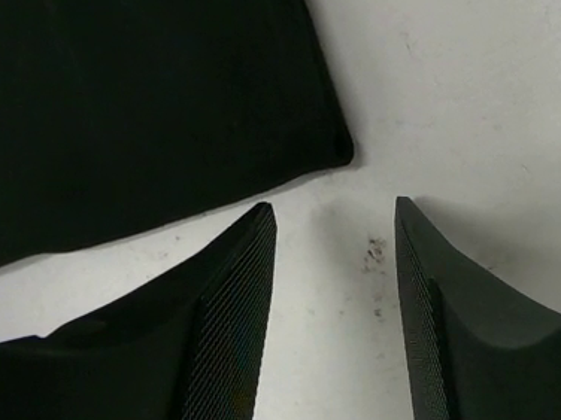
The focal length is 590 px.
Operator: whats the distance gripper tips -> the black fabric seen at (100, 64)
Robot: 12.4 cm.
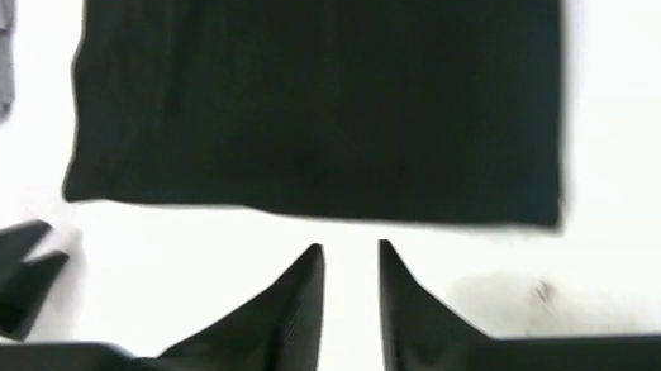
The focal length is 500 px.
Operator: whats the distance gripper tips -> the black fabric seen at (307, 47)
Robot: 16.0 cm.
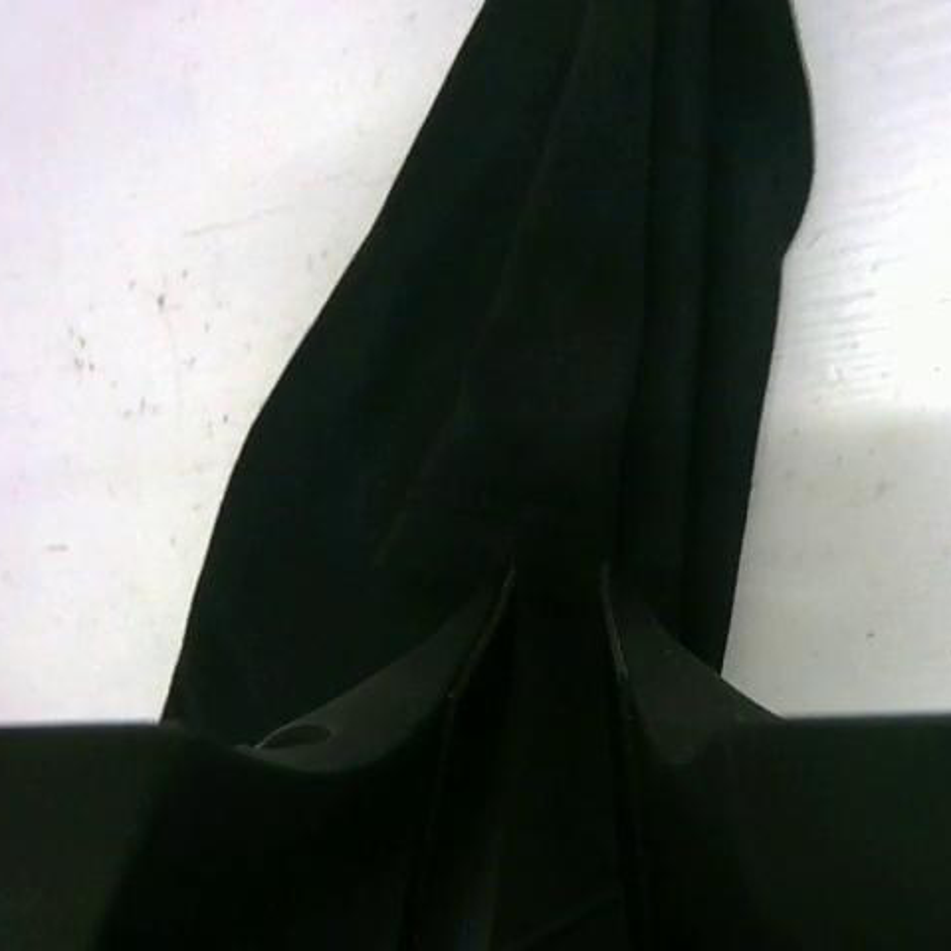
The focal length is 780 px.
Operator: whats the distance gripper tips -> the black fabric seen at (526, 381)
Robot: 4.6 cm.
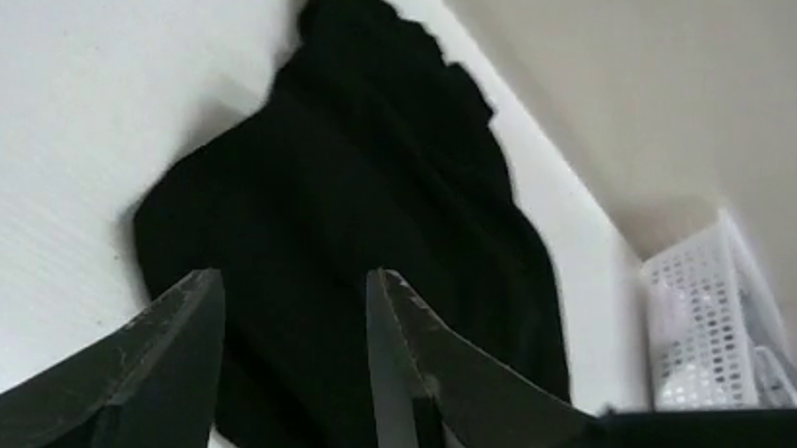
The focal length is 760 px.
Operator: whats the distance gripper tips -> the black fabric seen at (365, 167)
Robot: 32.1 cm.
